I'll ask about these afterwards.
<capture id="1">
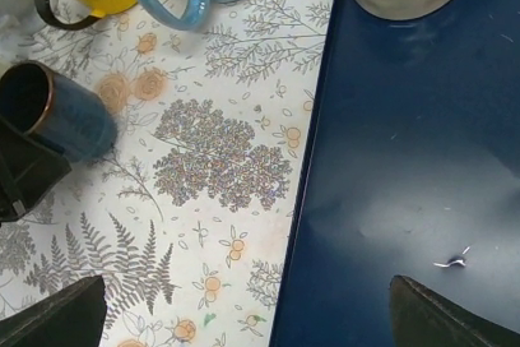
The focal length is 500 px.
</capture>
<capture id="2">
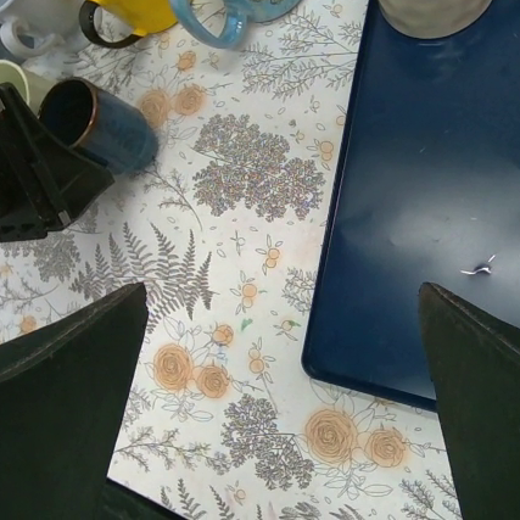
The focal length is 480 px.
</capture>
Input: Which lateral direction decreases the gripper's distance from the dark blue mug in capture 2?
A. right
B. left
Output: B
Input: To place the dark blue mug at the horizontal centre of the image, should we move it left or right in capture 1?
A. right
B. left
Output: A
